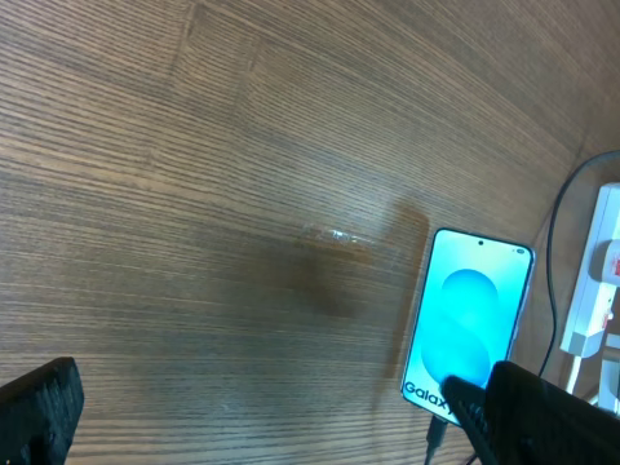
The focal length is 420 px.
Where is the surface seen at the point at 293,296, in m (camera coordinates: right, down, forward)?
(-0.011, 0.042, 0.273)

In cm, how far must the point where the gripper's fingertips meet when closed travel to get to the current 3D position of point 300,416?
23.1

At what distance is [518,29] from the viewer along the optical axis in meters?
0.331

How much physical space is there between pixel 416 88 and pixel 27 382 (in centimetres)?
27.8

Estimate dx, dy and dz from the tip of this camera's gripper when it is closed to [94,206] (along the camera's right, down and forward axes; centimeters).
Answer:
(-9.7, -4.7, 10.0)

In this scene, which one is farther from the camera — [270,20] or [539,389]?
[270,20]

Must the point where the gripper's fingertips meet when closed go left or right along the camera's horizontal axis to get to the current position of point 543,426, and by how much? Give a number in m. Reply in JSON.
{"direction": "right", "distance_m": 0.048}

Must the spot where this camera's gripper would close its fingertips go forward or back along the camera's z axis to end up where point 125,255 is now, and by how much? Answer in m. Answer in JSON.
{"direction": "forward", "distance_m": 0.113}

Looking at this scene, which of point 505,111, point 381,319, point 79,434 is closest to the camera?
point 79,434

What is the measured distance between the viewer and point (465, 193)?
0.344 meters

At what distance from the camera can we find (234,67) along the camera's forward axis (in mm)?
216

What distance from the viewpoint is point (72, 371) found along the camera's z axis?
3.51 inches

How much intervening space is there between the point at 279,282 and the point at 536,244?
0.964ft

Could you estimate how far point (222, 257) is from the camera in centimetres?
23.9

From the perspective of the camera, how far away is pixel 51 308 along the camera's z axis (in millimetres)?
194

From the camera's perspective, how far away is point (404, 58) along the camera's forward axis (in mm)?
276

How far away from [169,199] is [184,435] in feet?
0.486

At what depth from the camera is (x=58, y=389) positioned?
0.082 m

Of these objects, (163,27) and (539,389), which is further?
(163,27)

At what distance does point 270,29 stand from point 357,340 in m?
0.219

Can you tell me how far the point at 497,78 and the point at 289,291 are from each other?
233 millimetres

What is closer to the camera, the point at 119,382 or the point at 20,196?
the point at 20,196

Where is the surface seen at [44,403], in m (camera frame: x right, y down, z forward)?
(-0.051, 0.033, 0.078)

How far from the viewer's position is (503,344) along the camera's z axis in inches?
9.50

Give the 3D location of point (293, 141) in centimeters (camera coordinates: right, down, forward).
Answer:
(-1.0, -5.3, 24.6)

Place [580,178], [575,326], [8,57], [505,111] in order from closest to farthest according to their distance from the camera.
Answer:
[8,57]
[505,111]
[580,178]
[575,326]

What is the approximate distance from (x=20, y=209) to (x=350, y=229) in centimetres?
19.0
